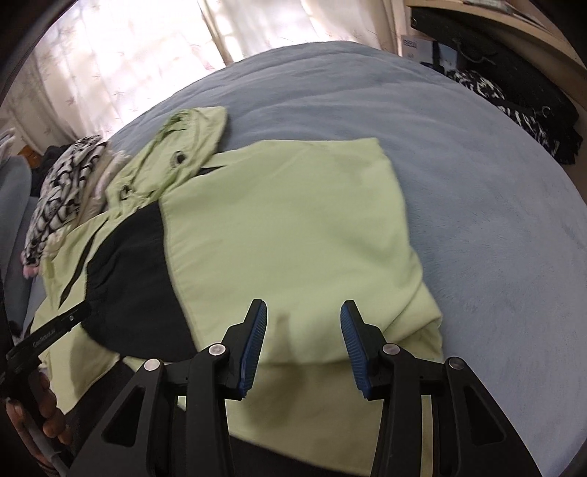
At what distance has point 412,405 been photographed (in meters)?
0.047

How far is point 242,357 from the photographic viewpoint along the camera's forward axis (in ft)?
0.244

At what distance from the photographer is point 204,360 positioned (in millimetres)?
68

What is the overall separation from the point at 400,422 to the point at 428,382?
0.025 metres

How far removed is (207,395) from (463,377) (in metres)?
0.085

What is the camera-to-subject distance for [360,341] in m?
0.082

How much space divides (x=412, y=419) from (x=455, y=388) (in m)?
0.022

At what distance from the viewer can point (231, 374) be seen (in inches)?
2.62

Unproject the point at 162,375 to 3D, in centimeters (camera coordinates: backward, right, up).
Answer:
(-6.0, -4.8, -4.7)

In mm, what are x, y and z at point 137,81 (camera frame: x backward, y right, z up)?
(-810, -927, 947)

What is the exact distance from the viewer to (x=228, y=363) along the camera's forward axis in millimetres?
72

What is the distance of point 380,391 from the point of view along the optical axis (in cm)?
6.1

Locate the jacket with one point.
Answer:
(286, 228)

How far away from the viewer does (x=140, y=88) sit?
2.792 ft

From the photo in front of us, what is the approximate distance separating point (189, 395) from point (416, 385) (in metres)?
0.071
